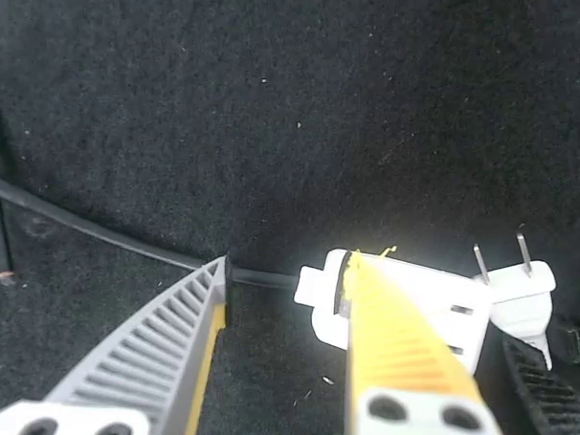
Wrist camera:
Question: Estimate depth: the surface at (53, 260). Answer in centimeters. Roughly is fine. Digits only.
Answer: 14

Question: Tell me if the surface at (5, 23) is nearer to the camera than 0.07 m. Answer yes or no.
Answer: No.

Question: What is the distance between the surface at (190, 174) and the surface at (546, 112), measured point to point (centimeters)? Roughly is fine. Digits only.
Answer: 12

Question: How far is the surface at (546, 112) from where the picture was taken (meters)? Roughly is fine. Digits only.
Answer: 0.15

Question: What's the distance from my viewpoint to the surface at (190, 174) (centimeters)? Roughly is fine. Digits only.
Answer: 14

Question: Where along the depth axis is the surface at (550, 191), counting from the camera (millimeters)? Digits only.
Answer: 149

